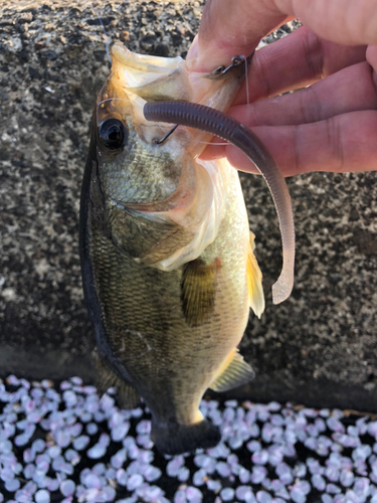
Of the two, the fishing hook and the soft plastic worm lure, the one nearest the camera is the soft plastic worm lure.
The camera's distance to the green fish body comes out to 22.0 cm.
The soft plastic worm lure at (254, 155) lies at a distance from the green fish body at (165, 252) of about 7.7 cm.
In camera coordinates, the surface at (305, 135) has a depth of 21.6 cm.
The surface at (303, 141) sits 21.6 cm from the camera.
